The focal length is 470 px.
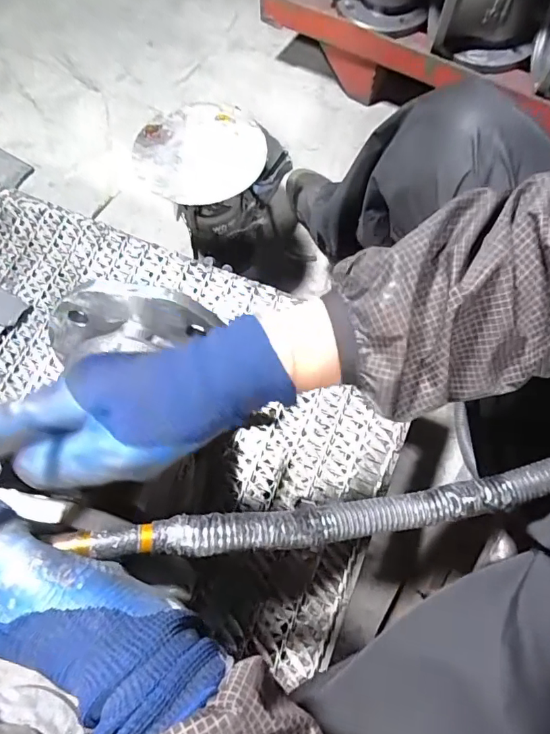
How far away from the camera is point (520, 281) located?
0.767 ft

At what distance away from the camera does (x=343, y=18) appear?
836mm

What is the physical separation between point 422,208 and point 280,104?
68.2cm

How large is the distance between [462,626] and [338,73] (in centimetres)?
96.8

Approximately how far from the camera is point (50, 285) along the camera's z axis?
1.876ft

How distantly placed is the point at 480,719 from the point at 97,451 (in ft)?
0.854

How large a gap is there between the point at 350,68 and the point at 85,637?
100.8 cm

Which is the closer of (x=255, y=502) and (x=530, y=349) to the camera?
(x=530, y=349)

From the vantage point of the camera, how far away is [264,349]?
0.237 meters

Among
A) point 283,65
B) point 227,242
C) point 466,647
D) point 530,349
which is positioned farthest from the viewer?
point 283,65

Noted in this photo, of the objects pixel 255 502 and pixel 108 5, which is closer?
pixel 255 502

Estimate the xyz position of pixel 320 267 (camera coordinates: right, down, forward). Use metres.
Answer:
(0.079, -0.173, 0.819)

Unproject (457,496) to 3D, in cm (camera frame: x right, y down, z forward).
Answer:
(11.2, 8.0, 28.8)

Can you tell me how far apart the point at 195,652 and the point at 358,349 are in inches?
6.30

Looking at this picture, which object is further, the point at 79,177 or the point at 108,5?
the point at 108,5

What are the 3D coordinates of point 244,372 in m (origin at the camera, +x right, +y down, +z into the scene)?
(-0.015, 0.003, 0.235)

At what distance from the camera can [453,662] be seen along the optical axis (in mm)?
293

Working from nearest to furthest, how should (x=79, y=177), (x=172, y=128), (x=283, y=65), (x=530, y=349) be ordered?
1. (x=530, y=349)
2. (x=172, y=128)
3. (x=79, y=177)
4. (x=283, y=65)

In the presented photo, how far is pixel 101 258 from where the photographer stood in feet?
1.915

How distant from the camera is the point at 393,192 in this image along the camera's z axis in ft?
1.349

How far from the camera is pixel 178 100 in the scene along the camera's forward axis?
0.971 meters

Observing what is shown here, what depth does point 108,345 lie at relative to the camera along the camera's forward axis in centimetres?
37.0

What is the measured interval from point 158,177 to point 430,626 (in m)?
0.541
